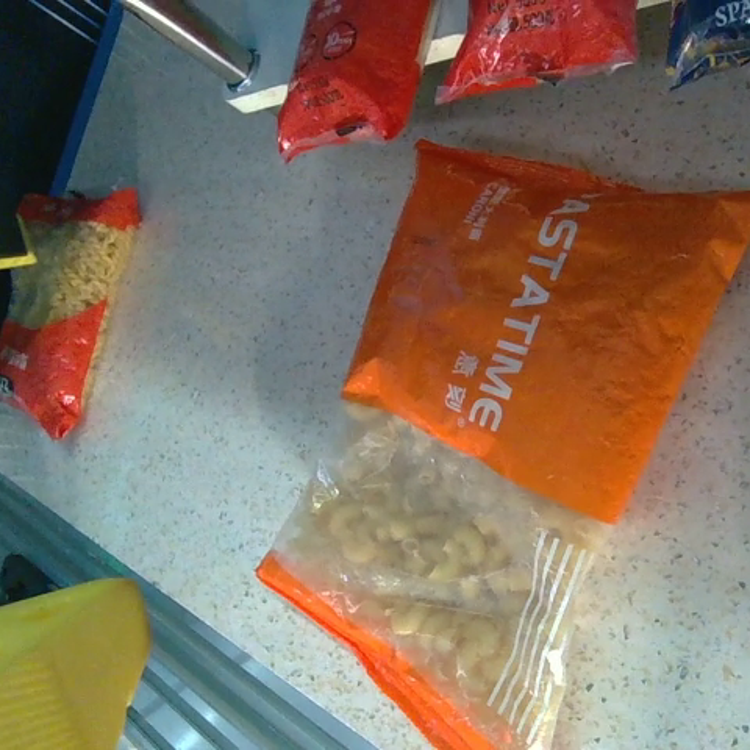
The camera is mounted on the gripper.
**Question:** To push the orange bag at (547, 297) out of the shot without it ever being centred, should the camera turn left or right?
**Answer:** left

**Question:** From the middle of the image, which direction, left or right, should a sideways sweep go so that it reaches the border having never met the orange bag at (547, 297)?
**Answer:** left

